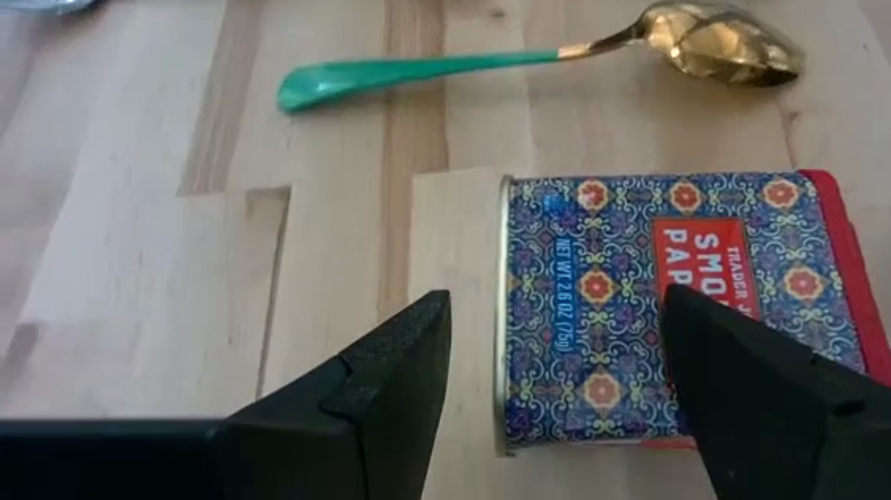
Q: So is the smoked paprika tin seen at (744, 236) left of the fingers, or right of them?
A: Right.
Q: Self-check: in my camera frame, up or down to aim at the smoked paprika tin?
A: Up.
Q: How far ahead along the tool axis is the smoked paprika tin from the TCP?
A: 12 mm.
